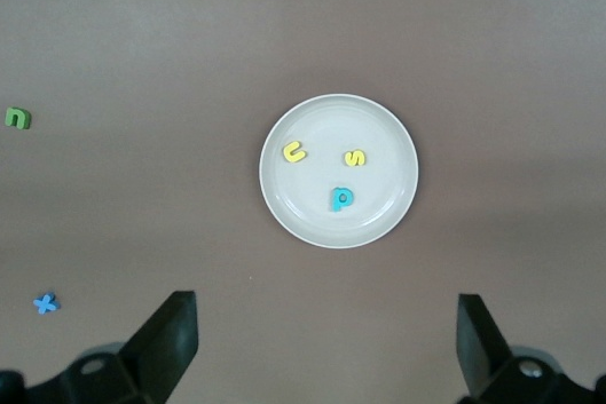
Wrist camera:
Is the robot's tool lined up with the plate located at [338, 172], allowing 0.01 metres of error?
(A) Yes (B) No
(B) No
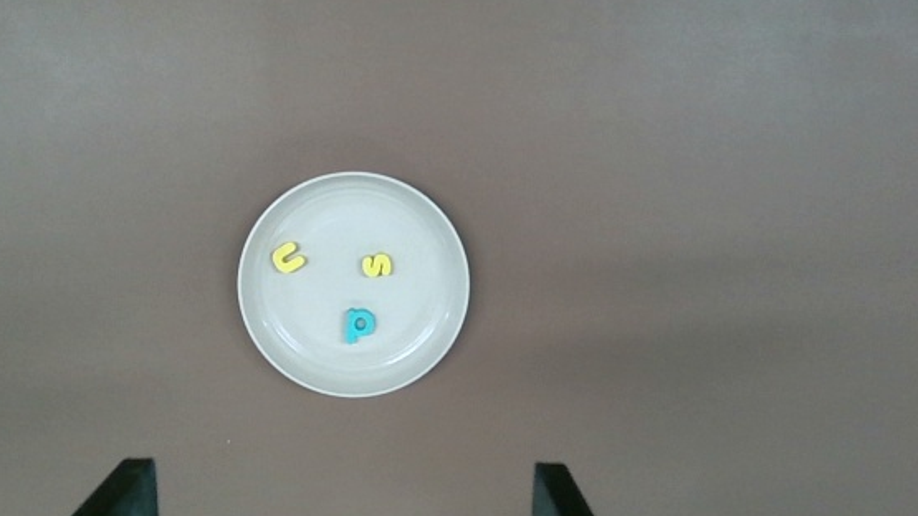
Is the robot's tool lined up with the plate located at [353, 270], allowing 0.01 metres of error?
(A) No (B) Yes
(A) No
